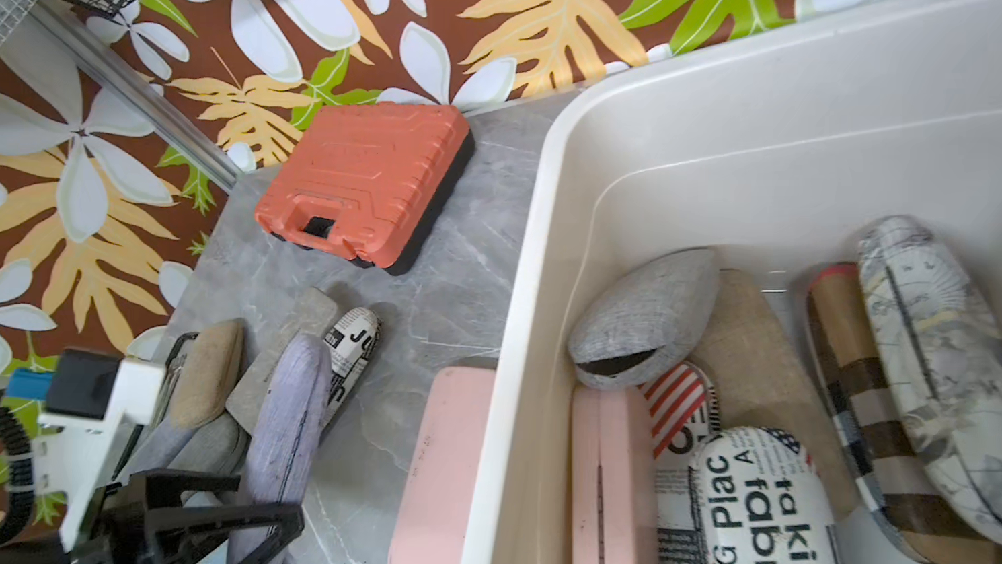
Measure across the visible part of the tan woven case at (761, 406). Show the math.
Real span ~ 5.5 cm
Opposite edges: (724, 426), (810, 380)
Span in pixels = sqrt((810 - 724)**2 + (426 - 380)**2) = 98 px
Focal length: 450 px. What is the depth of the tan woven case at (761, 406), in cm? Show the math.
Distance = focal length * real span / span in pixels = 450 * 5.5 / 98 = 25.3 cm
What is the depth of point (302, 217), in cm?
57.8
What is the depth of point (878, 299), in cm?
22.8
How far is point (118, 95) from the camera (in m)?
0.699
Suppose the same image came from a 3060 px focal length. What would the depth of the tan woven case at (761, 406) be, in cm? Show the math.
Distance = focal length * real span / span in pixels = 3060 * 5.5 / 98 = 171.7 cm
